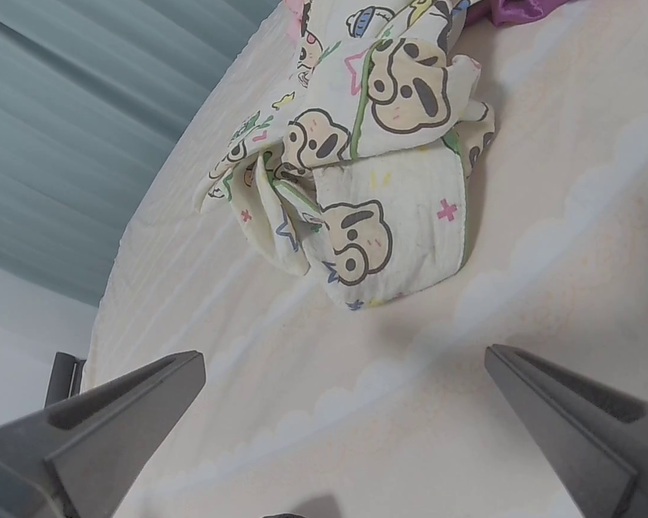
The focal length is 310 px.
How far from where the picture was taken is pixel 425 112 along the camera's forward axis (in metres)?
0.102

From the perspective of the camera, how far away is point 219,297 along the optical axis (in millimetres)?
287

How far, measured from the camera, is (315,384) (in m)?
0.163

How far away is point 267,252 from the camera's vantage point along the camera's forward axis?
203 mm

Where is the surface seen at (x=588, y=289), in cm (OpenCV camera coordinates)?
(8.7, 1.4, 8.4)

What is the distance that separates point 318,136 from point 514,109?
0.096 m

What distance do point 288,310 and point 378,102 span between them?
0.450ft

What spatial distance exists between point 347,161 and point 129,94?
1.537 m

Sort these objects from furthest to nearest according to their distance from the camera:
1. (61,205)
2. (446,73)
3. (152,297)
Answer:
1. (61,205)
2. (152,297)
3. (446,73)

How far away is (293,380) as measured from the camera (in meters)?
0.176

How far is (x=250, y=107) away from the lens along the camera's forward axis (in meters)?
0.452

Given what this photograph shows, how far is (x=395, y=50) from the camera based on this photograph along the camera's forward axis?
94 mm

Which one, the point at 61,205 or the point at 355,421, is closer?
the point at 355,421

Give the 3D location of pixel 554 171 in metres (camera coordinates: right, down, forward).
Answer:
(0.092, -0.031, 0.101)

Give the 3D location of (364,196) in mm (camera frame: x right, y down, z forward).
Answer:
(18, -27, 132)

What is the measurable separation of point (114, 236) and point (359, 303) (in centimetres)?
208.9

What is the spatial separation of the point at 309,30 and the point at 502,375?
0.819ft

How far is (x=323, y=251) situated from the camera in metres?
0.181

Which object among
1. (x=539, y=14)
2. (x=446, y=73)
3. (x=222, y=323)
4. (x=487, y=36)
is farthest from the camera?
(x=222, y=323)

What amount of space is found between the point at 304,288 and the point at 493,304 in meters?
0.115

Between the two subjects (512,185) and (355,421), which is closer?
(512,185)

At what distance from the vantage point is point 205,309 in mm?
301
